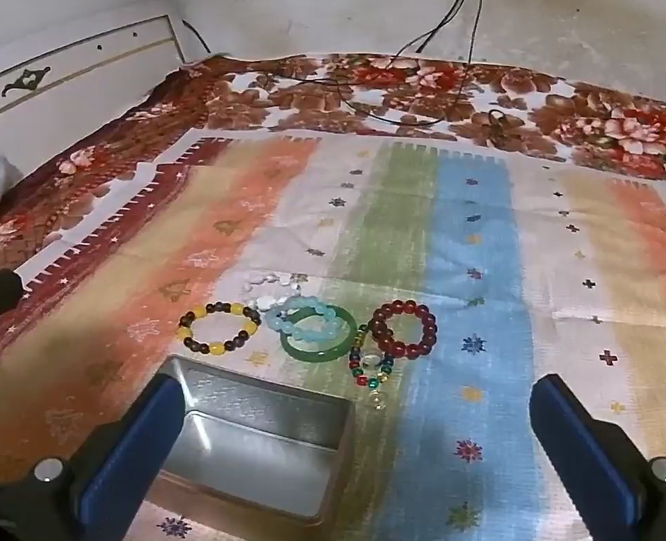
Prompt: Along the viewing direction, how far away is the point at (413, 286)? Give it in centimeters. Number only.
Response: 46

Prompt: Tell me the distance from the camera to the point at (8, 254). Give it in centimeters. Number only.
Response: 51

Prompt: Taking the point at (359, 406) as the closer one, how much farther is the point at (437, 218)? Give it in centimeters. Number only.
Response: 22

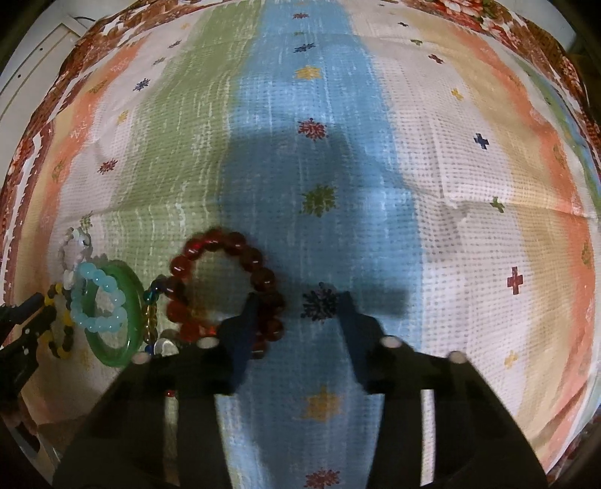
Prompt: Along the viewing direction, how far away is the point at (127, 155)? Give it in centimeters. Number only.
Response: 15

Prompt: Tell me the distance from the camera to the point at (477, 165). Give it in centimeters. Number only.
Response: 13

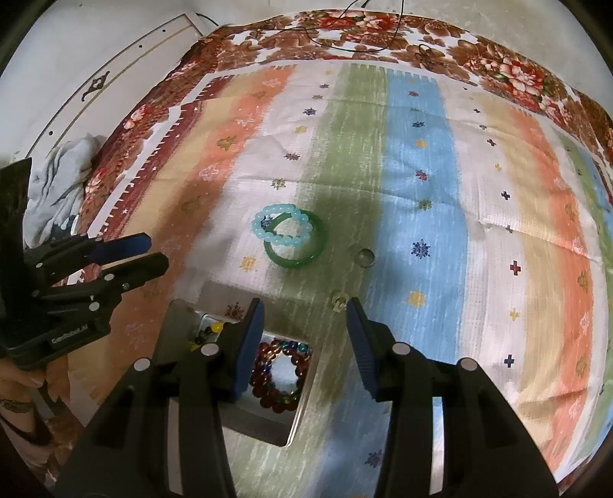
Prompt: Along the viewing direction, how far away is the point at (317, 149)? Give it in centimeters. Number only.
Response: 33

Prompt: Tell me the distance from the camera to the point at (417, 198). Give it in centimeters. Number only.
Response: 27

